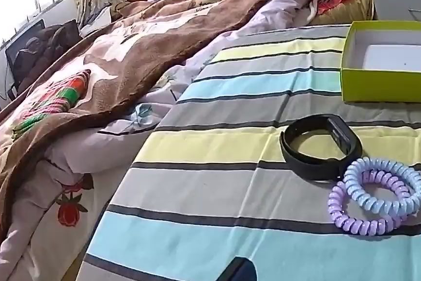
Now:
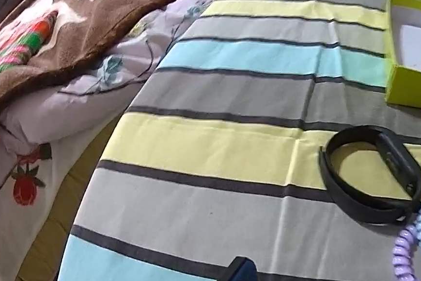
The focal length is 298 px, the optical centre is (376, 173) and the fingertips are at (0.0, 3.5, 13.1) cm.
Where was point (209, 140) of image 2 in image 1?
[209, 142]
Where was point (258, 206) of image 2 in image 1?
[237, 177]
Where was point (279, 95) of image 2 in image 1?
[262, 107]
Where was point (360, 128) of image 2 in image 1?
[312, 117]
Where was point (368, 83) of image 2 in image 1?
[332, 91]
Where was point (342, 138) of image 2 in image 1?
[300, 125]
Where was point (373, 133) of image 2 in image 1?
[323, 120]
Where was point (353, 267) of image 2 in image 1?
[297, 210]
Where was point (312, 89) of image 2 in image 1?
[287, 100]
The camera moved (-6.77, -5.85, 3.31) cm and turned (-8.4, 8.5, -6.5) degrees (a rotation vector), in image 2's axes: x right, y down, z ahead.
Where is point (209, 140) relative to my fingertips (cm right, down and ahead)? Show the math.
Match in image 1: (209, 142)
Lens distortion: too large to triangulate
Depth ≈ 17.3 cm
Right of the camera ≈ -11.0 cm
Down from the camera ≈ -2.2 cm
From the fingertips = (right, down, depth) − fingertips = (-11.0, -2.2, 17.3) − (0.0, 3.5, 13.1) = (-11.0, -5.7, 4.2) cm
Would closing now pinch that exact spot? no
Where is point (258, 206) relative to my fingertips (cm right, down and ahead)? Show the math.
Match in image 1: (237, 177)
Lens distortion: significant, but it mostly cancels in the depth
Without the rotation = (237, 177) rotated by (8.4, -8.5, 6.5) degrees = (179, 111)
Parallax in y = 111 − 206 = -95 px
Pixels from centre = 111 − 173 = -62 px
Depth = (focal length × move down − pixels from centre × move ahead) / parallax = (298 × (-5.85) − (-62) × 3.31) / (-95) = (-1743.3 − (-205.22)) / (-95) = -1538.08 / (-95) = 16.2 cm
Right of the camera ≈ -6.8 cm
Down from the camera ≈ 1.9 cm
From the fingertips = (right, down, depth) − fingertips = (-6.8, 1.9, 16.2) − (0.0, 3.5, 13.1) = (-6.8, -1.6, 3.1) cm
Would closing now pinch that exact spot? no
